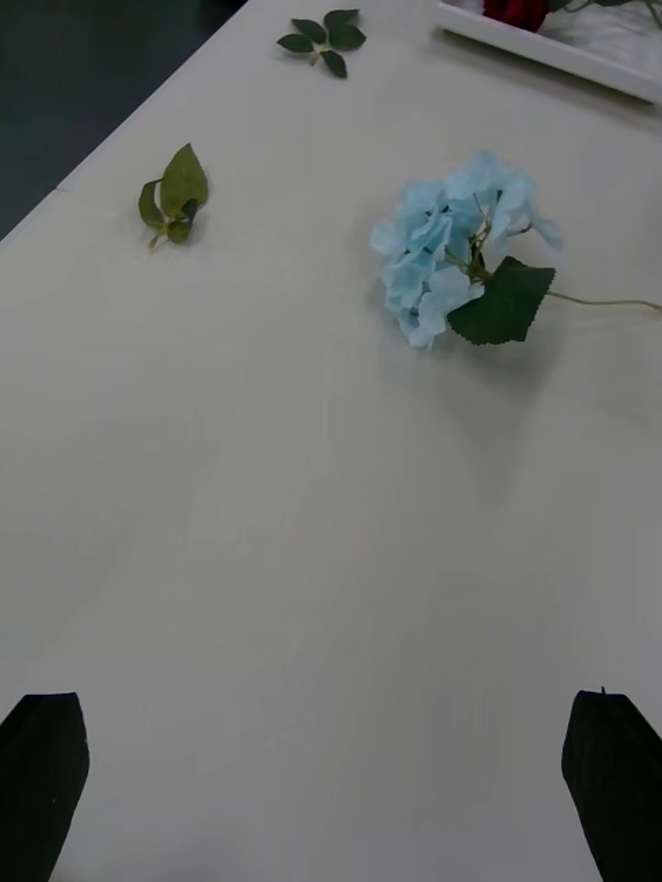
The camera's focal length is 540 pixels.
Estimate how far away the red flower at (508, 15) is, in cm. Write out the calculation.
Actual size ≈ 7.9 cm
Edges: (486, 15), (545, 15)
Apparent size = 545 - 486 = 59 px
Distance = focal length · actual size / apparent size = 540 · 7.9 / 59 = 72.3 cm
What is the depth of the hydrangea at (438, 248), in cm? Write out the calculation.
Actual size ≈ 14.3 cm
Edges: (387, 289), (529, 179)
Apparent size = √((529 - 387)² + (289 - 179)²) = 180 px
Distance = focal length · actual size / apparent size = 540 · 14.3 / 180 = 42.9 cm
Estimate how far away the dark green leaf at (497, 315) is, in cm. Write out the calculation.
Actual size ≈ 7.6 cm
Edges: (471, 342), (545, 268)
Apparent size = √((545 - 471)² + (342 - 268)²) = 105 px
Distance = focal length · actual size / apparent size = 540 · 7.6 / 105 = 39.1 cm
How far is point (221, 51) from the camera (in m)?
0.629
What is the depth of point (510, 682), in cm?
35.7
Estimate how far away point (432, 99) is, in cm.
63.8
